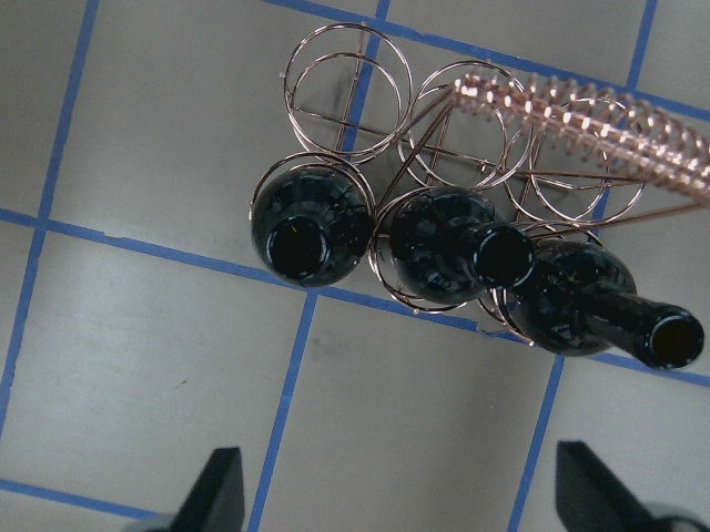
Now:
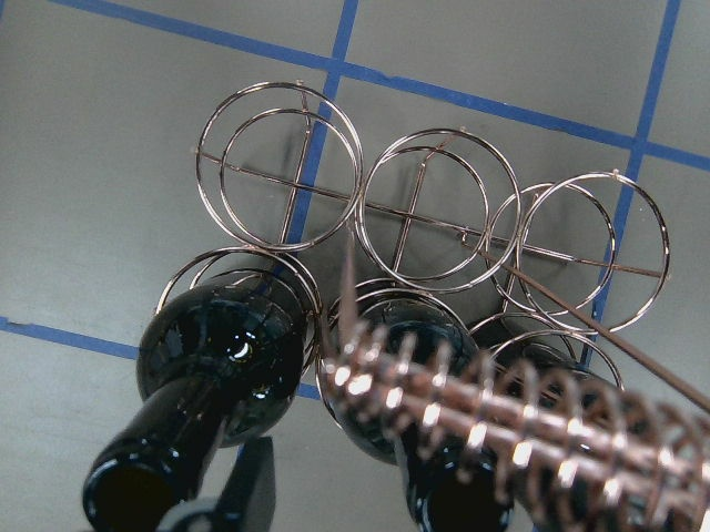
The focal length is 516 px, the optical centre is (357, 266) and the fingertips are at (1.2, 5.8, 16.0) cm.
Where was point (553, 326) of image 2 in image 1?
[559, 223]
